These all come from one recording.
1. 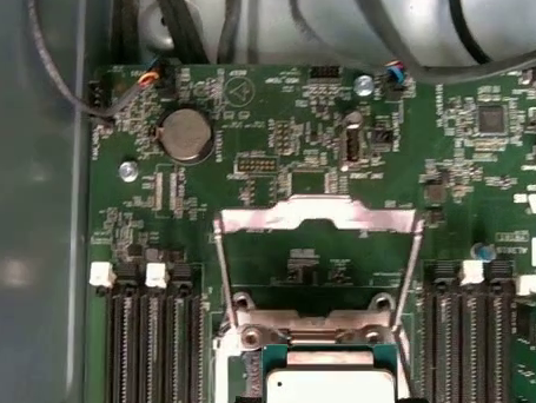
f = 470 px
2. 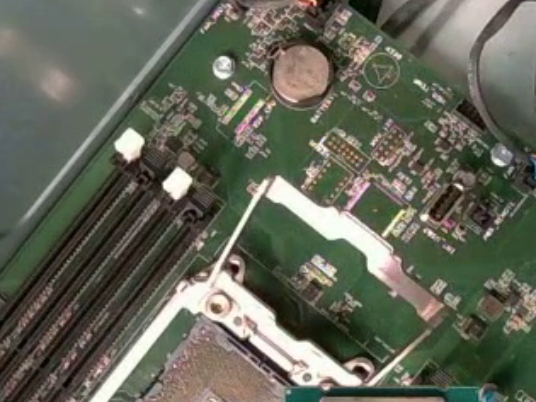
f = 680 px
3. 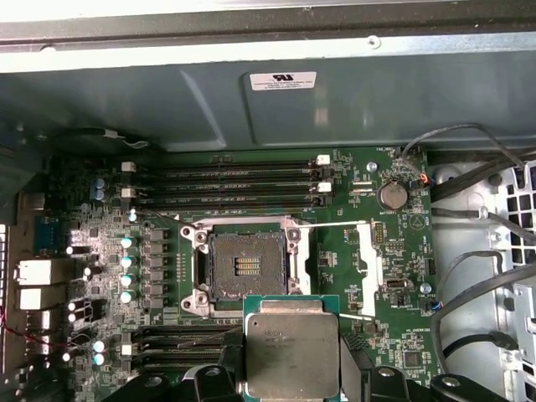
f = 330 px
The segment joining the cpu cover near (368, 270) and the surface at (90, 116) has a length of 22 centimetres.
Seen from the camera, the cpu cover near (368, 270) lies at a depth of 25 centimetres.
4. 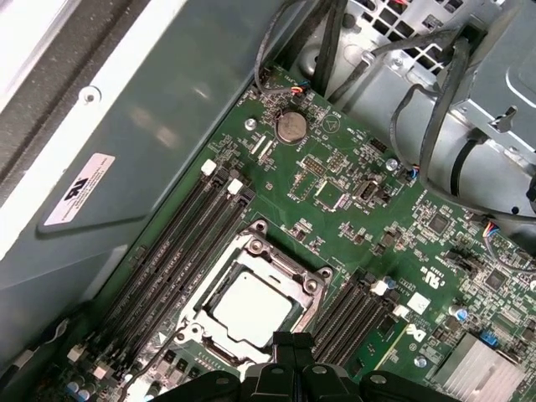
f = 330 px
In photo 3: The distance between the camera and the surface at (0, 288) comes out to 22 centimetres.
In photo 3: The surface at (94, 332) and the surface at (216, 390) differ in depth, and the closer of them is the surface at (216, 390).
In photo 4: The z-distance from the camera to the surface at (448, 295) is 23 centimetres.
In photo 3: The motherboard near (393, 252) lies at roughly 25 centimetres from the camera.
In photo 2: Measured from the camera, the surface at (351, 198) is 23 centimetres away.
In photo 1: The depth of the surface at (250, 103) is 19 centimetres.
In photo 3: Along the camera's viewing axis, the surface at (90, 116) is 19 centimetres out.
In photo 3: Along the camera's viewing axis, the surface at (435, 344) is 24 centimetres out.
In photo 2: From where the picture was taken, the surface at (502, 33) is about 24 centimetres away.
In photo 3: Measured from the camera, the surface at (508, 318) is 26 centimetres away.
